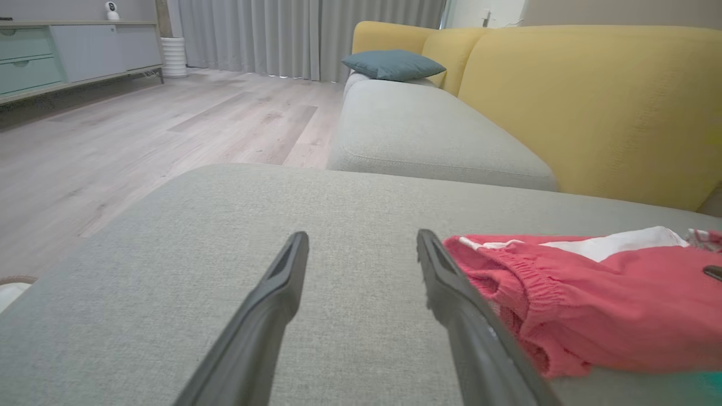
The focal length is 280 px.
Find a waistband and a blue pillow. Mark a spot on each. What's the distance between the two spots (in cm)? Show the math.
Waistband: pixel (507, 282), depth ≈ 18.4 cm
Blue pillow: pixel (392, 63), depth ≈ 157.0 cm
Difference across the image ≈ 92.2 cm
Depth difference = 157.0 - 18.4 = 138.6 cm
Straight-line distance = √(difference across the image² + depth difference²) = √(92.2² + 138.6²) = 166.5 cm
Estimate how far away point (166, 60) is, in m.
2.629
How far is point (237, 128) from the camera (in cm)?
166.2
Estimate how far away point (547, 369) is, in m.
0.180
